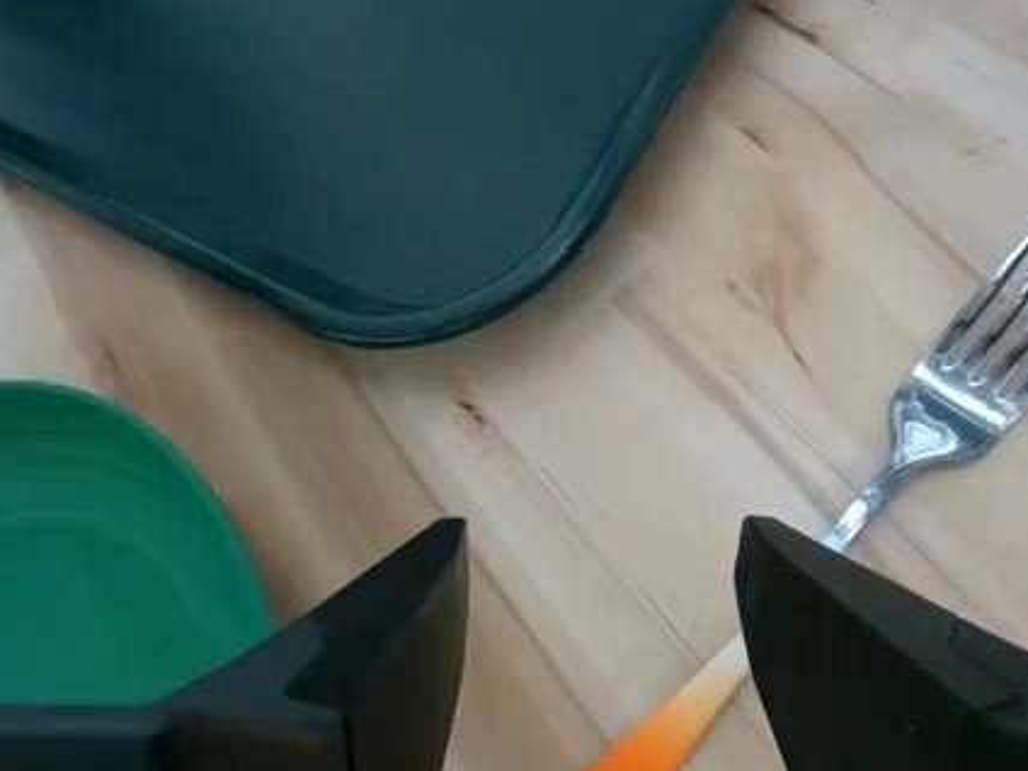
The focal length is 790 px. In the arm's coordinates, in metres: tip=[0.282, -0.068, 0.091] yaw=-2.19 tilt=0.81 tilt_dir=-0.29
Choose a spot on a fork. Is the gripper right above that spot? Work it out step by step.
Fork: at (971, 355)
Where the gripper would land: (698, 639)
Error right in the picture ≈ 0.076 m
Error up in the picture ≈ 0.070 m
Picture right, in the arm's axes = (cos(yaw), sin(yaw)) = (cos(-2.19), sin(-2.19)) = (-0.580, -0.814)
Picture up, in the arm's axes = (-sin(yaw), cos(yaw)) = (0.814, -0.580)
Move = error right × picture right + error up × picture up = 0.076 × (-0.580, -0.814) + 0.070 × (0.814, -0.580) = (0.013, -0.102) m
Target = tip + move = (0.282, -0.068) + (0.013, -0.102) = (0.295, -0.170) m
Length of the move = √(0.013² + (-0.102)²) = 0.103 m
Lined up (within 0.02 m)? 0.103 ≥ 0.02, so no
